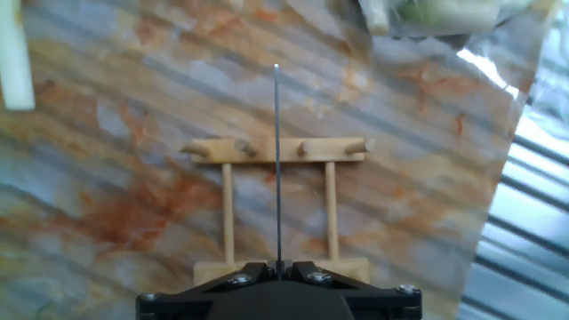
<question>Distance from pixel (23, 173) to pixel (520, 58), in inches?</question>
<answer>18.4</answer>
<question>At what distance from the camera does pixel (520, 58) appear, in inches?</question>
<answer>14.9</answer>
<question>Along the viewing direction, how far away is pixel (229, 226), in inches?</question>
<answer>14.2</answer>
